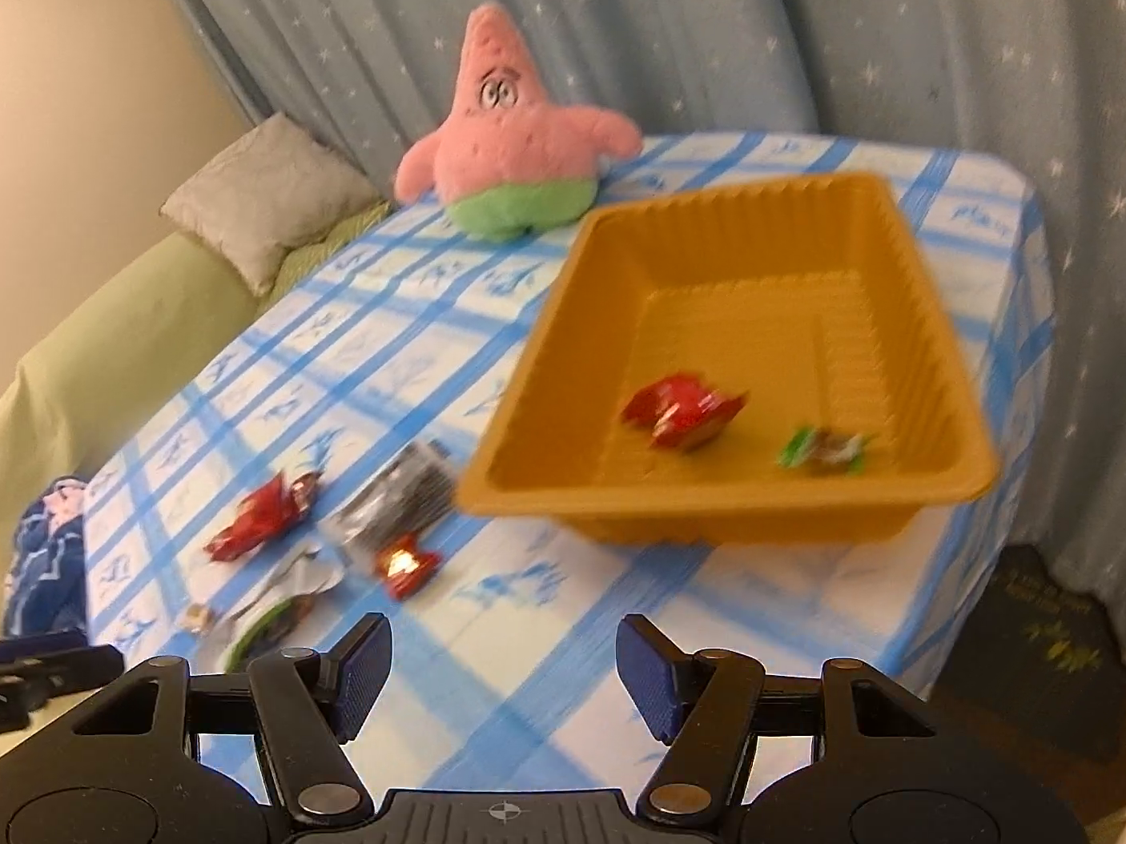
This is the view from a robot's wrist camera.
If a strip of tape covers one side edge of the picture far enough to hide the pink starfish plush but not the red snack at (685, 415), which edge is it on: left or right?
left
If a robot planned a grasp for the red snack assuming it was the size of the orange plastic tray at (792, 291), would it underestimate or overestimate the object's width?
overestimate
Suppose the red snack gets the label 'smaller item' and the orange plastic tray at (792, 291) gets 'larger item'. Is that labeling mistaken?
no
Which way in the image should the red snack be dragged so it ends up nearer the pink starfish plush, left or right?
left
For the pillow at (275, 190) to be deleted by the crop, which half of the frame should be trimmed off, right or left?
left
